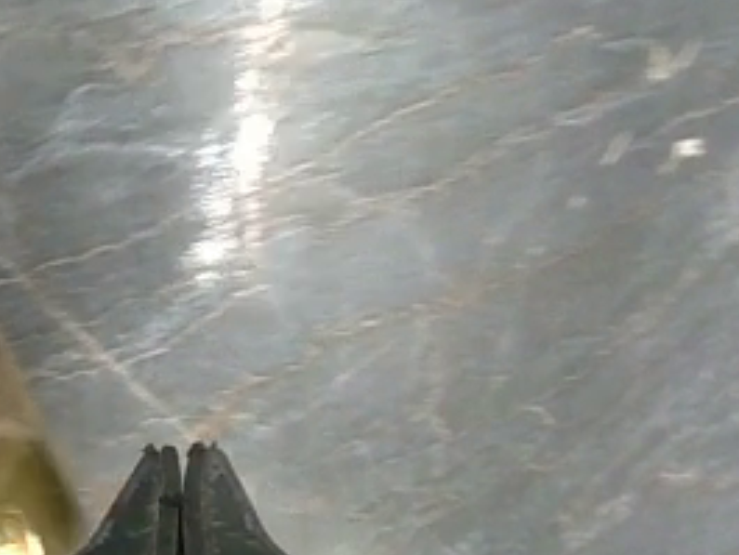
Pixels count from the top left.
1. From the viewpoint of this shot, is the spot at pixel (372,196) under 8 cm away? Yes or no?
No
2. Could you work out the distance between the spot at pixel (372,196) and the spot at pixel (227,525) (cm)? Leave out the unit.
9.3
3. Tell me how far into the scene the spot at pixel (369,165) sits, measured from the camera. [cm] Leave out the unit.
19.0
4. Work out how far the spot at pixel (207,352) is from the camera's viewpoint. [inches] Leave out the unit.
7.3
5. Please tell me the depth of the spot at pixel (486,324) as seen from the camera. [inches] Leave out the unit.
9.0
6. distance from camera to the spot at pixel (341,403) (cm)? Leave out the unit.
21.2
